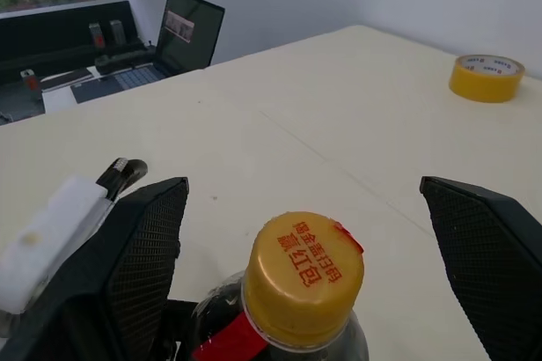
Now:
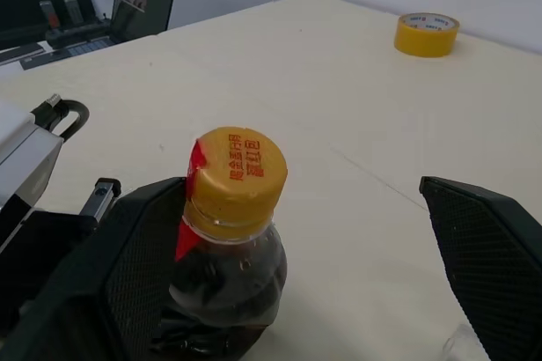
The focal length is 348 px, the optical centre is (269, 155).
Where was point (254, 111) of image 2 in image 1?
[307, 160]
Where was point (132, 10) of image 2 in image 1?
[177, 39]
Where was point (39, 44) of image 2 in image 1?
[88, 69]
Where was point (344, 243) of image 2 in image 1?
[414, 328]
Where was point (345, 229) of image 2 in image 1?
[414, 310]
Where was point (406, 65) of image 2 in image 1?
[464, 111]
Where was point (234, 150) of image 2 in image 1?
moved
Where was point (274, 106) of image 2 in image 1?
[327, 155]
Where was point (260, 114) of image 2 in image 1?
[313, 164]
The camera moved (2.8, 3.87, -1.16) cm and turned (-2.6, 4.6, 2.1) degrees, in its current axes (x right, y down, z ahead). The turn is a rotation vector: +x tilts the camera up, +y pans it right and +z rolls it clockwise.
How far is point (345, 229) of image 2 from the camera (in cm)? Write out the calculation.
Match in image 1: (414, 310)
Lens distortion: small
With the camera's turn undone = (414, 310) rotated by (2.6, -4.6, -2.1) degrees = (385, 283)
Parallax in y = 283 - 229 = 54 px
Pixels from centre = 283 - 155 = 128 px
Depth = (focal length × move down - pixels from centre × move ahead) / parallax = (348 × 3.87 - 128 × (-1.16)) / 54 = (1346.76 - (-148.48)) / 54 = 1495.24 / 54 = 27.7 cm
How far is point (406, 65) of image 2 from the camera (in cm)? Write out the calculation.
Match in image 1: (464, 111)
Lens distortion: small
With the camera's turn undone = (464, 111) rotated by (2.6, -4.6, -2.1) degrees = (428, 91)
Parallax in y = 91 - 65 = 26 px
Pixels from centre = 91 - 155 = -64 px
Depth = (focal length × move down - pixels from centre × move ahead) / parallax = (348 × 3.87 - (-64) × (-1.16)) / 26 = (1346.76 - 74.24) / 26 = 1272.52 / 26 = 48.9 cm
